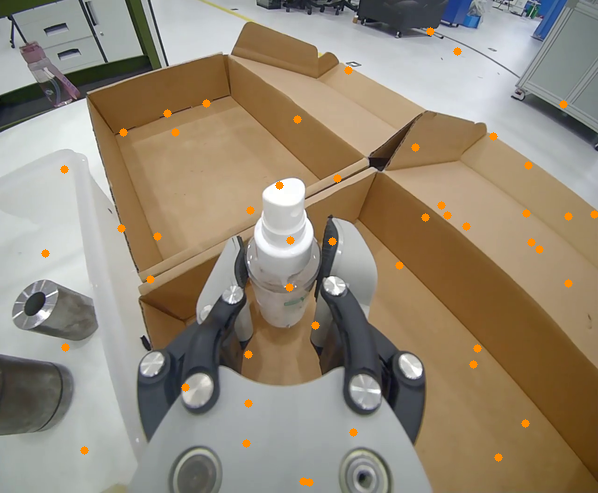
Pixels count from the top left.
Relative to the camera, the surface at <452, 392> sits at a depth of 6.3 inches.
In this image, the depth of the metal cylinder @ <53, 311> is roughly 5.8 inches.
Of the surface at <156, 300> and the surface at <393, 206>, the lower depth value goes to the surface at <156, 300>.
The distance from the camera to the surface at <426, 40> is 85.8 inches.
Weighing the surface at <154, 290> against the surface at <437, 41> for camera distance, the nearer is the surface at <154, 290>.
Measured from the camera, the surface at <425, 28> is 92.8 inches away.
